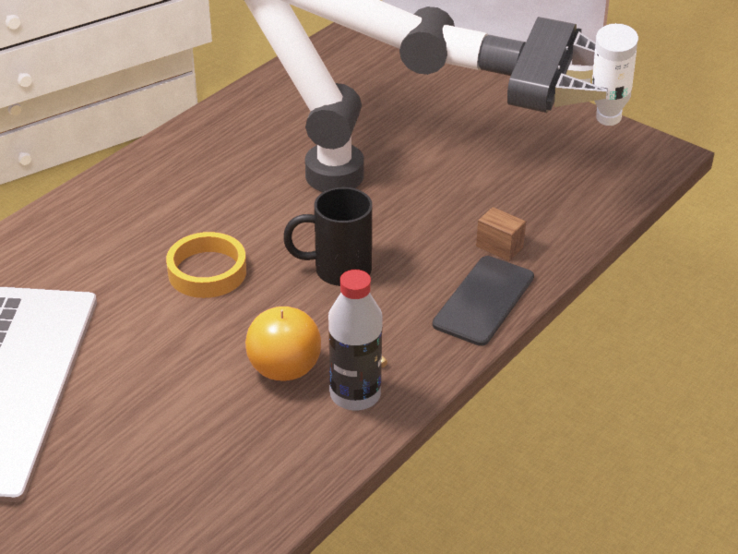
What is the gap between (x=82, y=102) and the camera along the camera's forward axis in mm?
2841

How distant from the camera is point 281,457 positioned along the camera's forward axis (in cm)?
131.8

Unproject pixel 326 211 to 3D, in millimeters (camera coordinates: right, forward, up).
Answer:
(-50, 1520, 76)

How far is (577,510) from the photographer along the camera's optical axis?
2.17 m

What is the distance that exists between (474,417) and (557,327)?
0.30 metres

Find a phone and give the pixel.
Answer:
(483, 300)

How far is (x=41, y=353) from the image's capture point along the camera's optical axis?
141.5 centimetres

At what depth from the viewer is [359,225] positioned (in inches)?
57.87

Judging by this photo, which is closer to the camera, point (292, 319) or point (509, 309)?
point (292, 319)

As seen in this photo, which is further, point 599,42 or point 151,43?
point 151,43

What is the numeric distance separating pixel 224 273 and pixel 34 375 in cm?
24.7

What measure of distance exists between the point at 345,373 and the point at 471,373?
15.6cm

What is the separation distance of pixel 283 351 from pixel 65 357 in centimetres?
24.8

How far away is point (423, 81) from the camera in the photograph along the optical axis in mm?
1865

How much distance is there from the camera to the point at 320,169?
163.9 cm

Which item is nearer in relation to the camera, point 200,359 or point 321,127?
point 200,359

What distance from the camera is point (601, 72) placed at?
1477 millimetres

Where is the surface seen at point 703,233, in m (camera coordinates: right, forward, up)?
(0.706, 2.735, 0.093)
